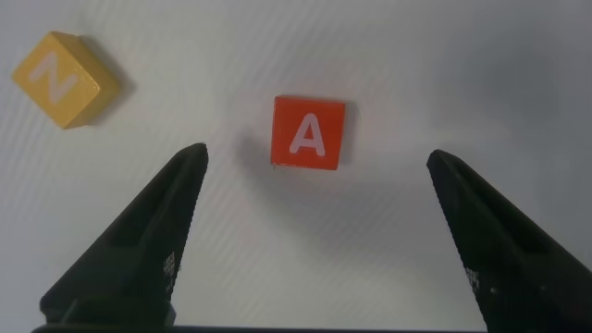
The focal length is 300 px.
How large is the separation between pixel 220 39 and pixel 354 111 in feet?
0.226

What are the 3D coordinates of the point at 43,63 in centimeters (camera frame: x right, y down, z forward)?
(-10.4, -4.4, 12.4)

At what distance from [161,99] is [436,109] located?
0.424ft

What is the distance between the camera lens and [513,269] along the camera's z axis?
7.5 centimetres

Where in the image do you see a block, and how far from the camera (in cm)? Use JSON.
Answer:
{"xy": [308, 132], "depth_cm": 12.8}

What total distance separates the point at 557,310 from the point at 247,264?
0.435 feet

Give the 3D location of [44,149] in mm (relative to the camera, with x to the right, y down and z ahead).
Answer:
(-127, -11, 152)

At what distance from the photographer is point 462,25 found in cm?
12.9

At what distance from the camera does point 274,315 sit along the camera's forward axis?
17.4cm

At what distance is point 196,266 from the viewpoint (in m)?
0.167

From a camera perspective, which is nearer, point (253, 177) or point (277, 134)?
point (277, 134)

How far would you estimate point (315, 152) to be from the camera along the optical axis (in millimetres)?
131

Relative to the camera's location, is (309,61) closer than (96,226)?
Yes

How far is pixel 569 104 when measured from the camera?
0.446 ft

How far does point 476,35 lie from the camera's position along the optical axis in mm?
129

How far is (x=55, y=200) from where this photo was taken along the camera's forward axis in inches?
6.27

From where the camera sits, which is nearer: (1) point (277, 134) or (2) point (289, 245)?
(1) point (277, 134)

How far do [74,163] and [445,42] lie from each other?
18.8 cm
